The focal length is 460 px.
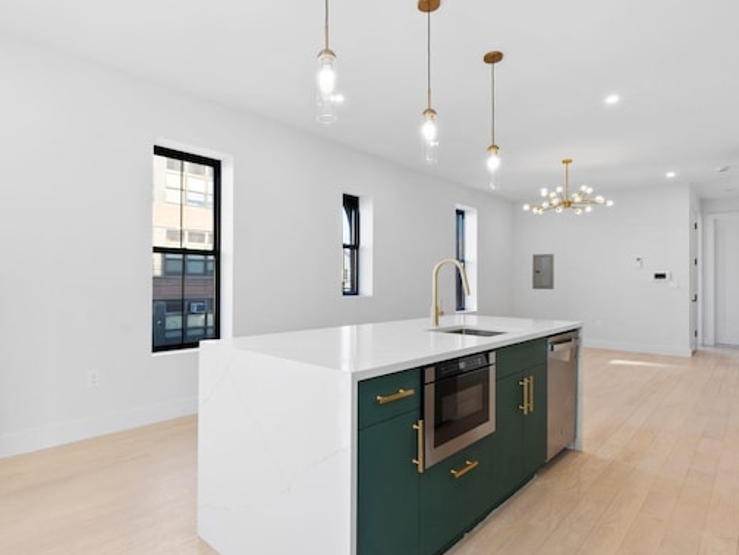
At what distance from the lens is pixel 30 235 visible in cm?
283

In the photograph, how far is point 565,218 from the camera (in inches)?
337

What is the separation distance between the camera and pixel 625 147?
5561mm

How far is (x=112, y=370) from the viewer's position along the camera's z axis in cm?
322

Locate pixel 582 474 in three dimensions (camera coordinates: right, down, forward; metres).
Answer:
(1.23, 1.15, 2.77)

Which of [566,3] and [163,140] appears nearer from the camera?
[566,3]

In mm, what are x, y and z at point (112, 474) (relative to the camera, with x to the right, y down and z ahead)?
(-1469, 1124, 2502)

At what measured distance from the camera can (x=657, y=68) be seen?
3561 millimetres

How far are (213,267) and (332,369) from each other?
9.68 ft

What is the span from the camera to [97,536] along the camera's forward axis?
6.20 ft

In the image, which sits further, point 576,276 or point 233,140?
point 576,276

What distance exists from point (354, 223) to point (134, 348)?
10.1 ft

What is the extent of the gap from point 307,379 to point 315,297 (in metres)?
3.35

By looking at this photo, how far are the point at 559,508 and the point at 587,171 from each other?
546cm

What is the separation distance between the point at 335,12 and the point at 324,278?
2730mm

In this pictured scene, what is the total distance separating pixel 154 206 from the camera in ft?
12.0

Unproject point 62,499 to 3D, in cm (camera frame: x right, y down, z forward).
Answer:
(-155, 112, 219)

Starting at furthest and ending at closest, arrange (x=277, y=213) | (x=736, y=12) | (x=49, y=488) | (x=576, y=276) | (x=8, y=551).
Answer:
(x=576, y=276), (x=277, y=213), (x=736, y=12), (x=49, y=488), (x=8, y=551)

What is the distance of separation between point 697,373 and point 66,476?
264 inches

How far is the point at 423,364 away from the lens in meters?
1.69

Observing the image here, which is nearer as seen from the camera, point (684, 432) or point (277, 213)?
point (684, 432)

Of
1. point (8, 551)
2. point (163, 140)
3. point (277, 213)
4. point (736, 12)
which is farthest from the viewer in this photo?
point (277, 213)

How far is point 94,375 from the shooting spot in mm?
3119
